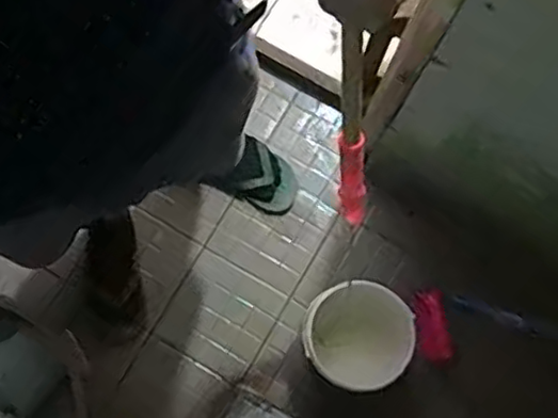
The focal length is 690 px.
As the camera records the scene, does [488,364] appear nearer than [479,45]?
No

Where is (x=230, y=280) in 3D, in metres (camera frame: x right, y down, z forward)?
(-0.094, 0.142, 1.354)

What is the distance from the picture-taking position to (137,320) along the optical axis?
1.325m

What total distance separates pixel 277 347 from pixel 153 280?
27.4 centimetres

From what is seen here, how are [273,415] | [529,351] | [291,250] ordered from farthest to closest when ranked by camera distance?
[291,250], [529,351], [273,415]

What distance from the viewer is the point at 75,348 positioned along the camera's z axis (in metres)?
1.287

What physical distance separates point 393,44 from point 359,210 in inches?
15.65

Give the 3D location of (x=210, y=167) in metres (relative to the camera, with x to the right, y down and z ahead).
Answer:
(-0.137, -0.082, 1.377)

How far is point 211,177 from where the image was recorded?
54.26 inches

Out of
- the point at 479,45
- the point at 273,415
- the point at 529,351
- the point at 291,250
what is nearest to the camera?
the point at 479,45

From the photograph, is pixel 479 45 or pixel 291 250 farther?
pixel 291 250

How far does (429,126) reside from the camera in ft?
3.238

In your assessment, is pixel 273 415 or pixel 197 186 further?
pixel 197 186

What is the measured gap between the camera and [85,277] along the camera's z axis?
1.328 meters

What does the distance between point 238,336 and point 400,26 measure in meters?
0.644

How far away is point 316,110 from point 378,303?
450mm

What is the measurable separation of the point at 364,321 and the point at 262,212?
32.1 cm

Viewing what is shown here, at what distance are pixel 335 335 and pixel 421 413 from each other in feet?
0.792

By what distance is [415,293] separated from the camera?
1.329 m

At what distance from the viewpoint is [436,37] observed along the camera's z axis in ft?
2.769

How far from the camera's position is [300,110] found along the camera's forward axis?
1.434 m

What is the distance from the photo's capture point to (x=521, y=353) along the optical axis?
124.6 centimetres

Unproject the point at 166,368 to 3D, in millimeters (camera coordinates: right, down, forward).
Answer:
(-212, 303, 1303)
